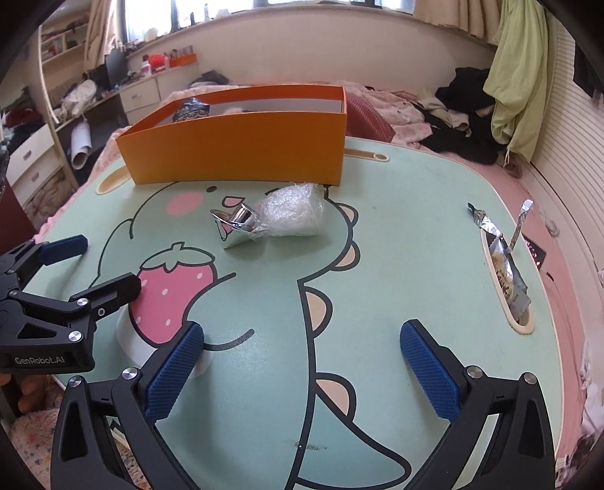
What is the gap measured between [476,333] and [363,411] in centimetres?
8.5

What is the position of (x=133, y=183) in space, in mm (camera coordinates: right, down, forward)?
(-211, -91, 225)

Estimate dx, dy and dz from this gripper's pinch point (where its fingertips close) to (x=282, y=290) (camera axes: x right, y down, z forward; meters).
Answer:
(-0.012, -0.017, 0.003)

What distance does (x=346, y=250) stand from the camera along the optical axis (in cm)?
15.0

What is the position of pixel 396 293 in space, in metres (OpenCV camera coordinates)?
(0.056, 0.022, 0.129)

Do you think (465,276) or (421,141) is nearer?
(465,276)

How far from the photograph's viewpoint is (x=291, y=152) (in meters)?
0.175

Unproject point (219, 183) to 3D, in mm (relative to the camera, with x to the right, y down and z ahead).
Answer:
(-79, -69, 205)

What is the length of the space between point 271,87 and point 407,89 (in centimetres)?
125.0

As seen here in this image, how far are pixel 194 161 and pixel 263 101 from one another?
0.130 meters

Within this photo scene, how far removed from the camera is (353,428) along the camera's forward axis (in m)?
0.083

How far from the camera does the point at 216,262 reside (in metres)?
0.145

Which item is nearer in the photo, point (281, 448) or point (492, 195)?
point (281, 448)

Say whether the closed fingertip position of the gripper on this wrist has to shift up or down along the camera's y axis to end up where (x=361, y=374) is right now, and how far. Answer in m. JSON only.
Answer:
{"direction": "down", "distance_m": 0.021}

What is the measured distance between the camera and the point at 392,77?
3.142ft

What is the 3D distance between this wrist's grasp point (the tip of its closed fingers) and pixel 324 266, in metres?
0.035

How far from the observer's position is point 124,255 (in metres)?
0.150

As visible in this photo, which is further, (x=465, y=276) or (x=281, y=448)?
(x=465, y=276)

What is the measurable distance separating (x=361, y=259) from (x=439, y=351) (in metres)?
0.081

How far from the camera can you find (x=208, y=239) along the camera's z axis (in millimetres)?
158

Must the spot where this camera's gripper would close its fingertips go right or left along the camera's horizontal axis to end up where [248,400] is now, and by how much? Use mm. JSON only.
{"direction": "left", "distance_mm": 27}

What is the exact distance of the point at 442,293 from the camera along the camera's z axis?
0.417ft

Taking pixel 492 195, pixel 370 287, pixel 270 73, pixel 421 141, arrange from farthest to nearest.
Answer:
pixel 270 73 > pixel 421 141 > pixel 492 195 > pixel 370 287

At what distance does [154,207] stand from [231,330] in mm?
153

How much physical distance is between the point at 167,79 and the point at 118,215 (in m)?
1.385

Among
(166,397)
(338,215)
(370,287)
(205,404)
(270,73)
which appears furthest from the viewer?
(270,73)

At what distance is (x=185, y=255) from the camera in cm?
14.9
